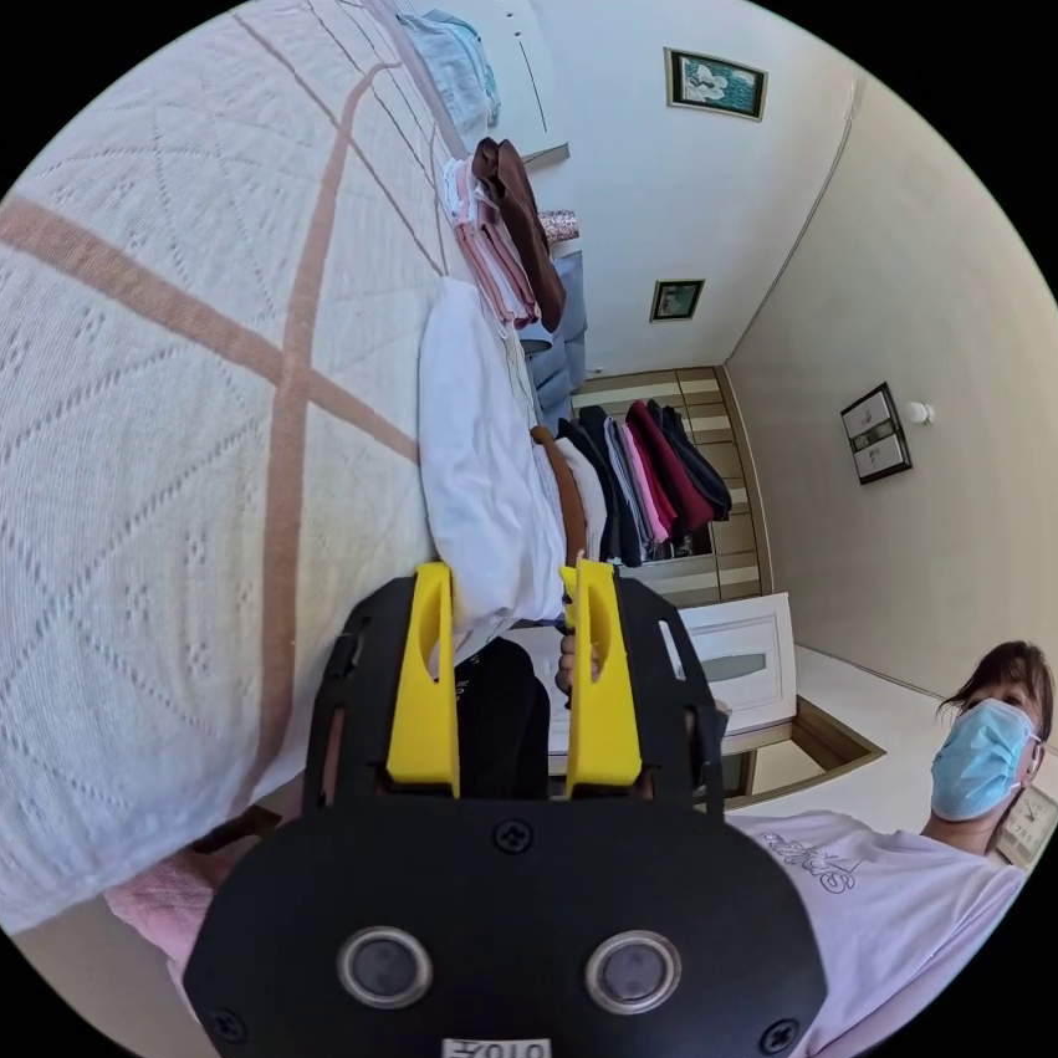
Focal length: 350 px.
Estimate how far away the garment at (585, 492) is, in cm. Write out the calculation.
Actual size ≈ 24.2 cm
Edge pixels: (572, 442), (601, 548)
Size in pixels = √((601 - 572)² + (548 - 442)²) = 110 px
Depth = focal length × actual size / size in pixels = 350 × 24.2 / 110 = 77.0 cm
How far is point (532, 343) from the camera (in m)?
1.705
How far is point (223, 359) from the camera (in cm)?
5.6
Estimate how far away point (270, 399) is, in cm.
7.2
